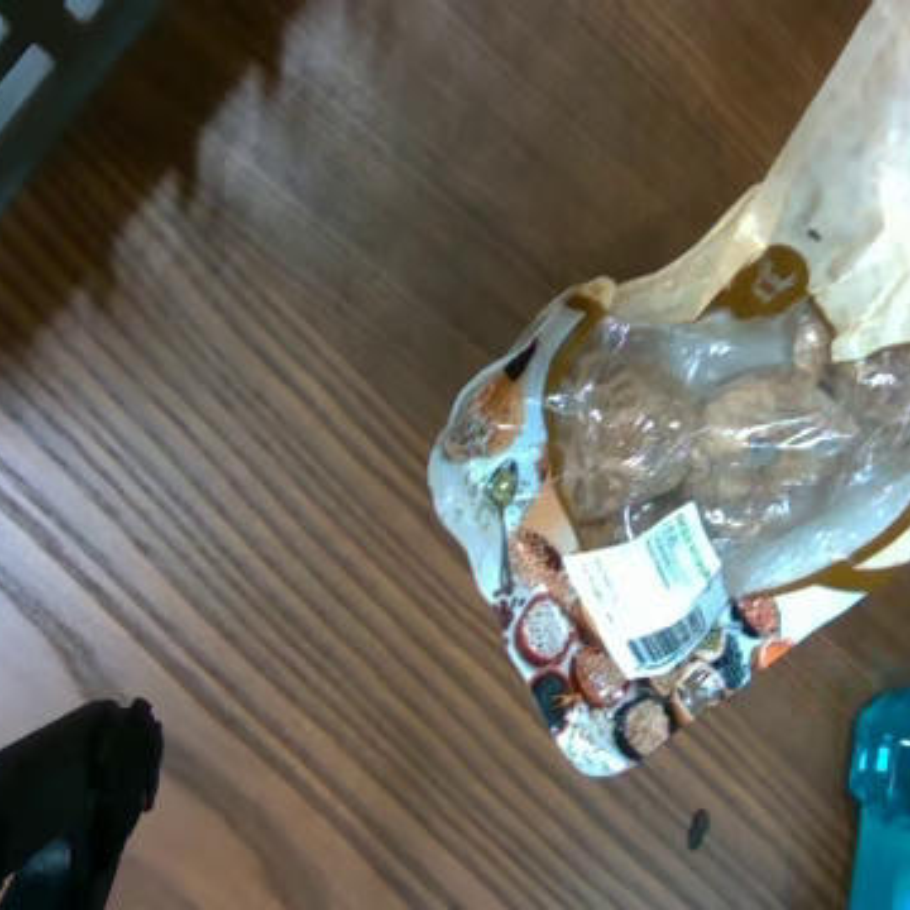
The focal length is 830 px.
Input: How wide is the white barcode sticker at pixel [645, 580] from the gripper's point of view?
Output: 37 mm.
Input: Now find how far the white barcode sticker at pixel [645, 580] is from the snack bag at pixel [754, 415].
Output: 51 mm.
